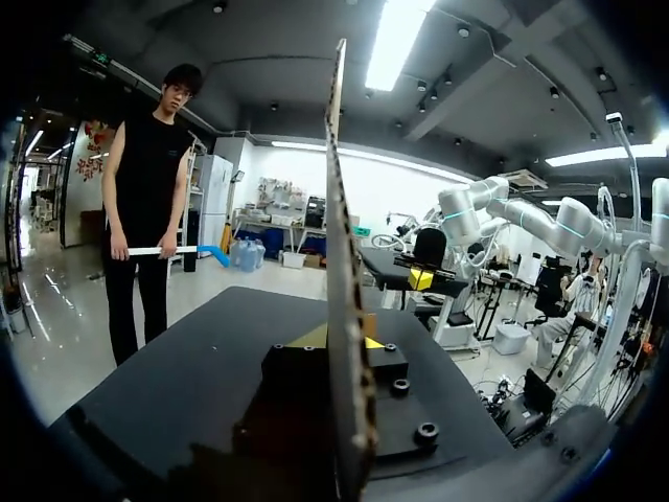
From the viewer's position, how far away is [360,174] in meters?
4.717

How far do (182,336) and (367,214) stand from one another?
4.565 m

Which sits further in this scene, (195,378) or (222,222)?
(222,222)

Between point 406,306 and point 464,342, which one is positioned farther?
point 406,306

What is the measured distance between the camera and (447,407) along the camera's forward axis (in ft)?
0.923

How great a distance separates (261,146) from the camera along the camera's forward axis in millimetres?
4633

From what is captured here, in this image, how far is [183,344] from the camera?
345mm

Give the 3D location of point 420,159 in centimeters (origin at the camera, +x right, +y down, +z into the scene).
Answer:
(188.7, -193.2, 443.1)

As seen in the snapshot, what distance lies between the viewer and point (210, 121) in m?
3.671

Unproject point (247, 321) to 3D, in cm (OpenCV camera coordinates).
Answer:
(-23.2, 19.7, 51.7)

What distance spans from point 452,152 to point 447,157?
19.6 cm

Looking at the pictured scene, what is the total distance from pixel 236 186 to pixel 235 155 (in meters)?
0.751

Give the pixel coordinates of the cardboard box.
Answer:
[337,263]

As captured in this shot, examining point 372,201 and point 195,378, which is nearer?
point 195,378

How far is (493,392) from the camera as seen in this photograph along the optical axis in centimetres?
107.4

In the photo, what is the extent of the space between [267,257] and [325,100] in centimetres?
339.4

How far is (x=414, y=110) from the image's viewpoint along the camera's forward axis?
3479mm

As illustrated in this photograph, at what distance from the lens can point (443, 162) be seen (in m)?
4.425
